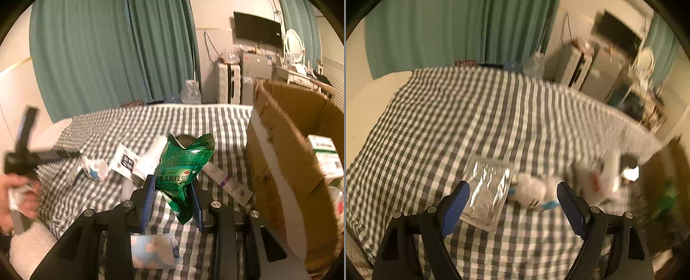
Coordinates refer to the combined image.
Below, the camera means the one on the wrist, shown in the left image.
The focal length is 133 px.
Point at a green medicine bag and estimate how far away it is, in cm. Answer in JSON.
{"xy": [183, 170], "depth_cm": 10.6}
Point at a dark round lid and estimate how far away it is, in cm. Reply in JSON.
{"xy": [185, 138], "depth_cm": 24.3}
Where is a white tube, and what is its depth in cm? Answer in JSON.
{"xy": [228, 183], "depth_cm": 20.3}
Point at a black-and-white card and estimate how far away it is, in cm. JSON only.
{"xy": [126, 160], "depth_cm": 24.0}
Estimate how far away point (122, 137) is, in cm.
35.4
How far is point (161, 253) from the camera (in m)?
0.121
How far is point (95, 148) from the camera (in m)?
0.344
